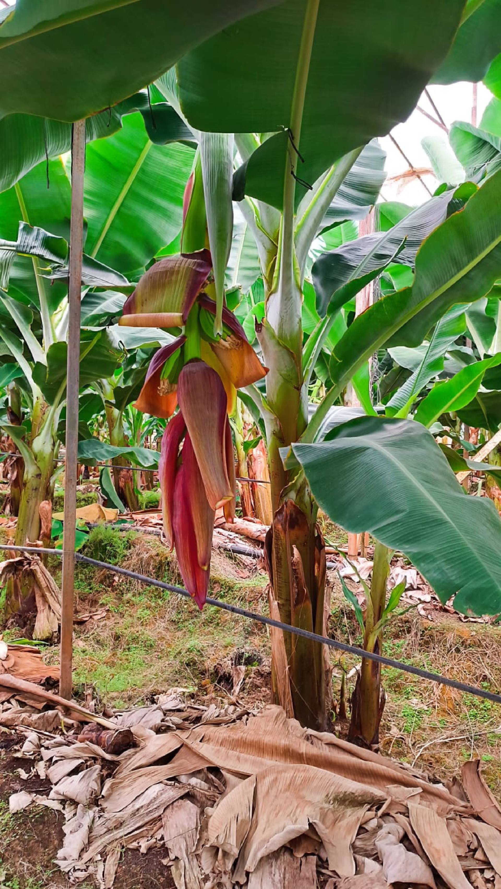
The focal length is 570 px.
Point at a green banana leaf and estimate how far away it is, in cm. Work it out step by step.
Position in the image: (219, 207)
Edge pixels: (217, 133), (220, 333)
Span in the image = sqrt((220 - 217)**2 + (333 - 133)**2) = 200 px
Physical span ~ 46.1 cm
Distance from the camera = focal length * physical span / span in the image = 570 * 46.1 / 200 = 131.4 cm
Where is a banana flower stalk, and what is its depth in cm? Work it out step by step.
Position in the image: (197, 400)
Edge pixels: (184, 253), (202, 603)
Span in the image = sqrt((202 - 184)**2 + (603 - 253)**2) = 350 px
Physical span ~ 88.8 cm
Distance from the camera = focal length * physical span / span in the image = 570 * 88.8 / 350 = 144.6 cm
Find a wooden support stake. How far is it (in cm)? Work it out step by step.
Position in the image: (73, 400)
Edge pixels: (68, 698), (82, 120)
Span in the image = sqrt((82 - 68)**2 + (698 - 120)**2) = 578 px
Physical span ~ 177.4 cm
Distance from the camera = focal length * physical span / span in the image = 570 * 177.4 / 578 = 174.9 cm
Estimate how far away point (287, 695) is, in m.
1.794
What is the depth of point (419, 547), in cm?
109.8
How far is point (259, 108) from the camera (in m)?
1.346
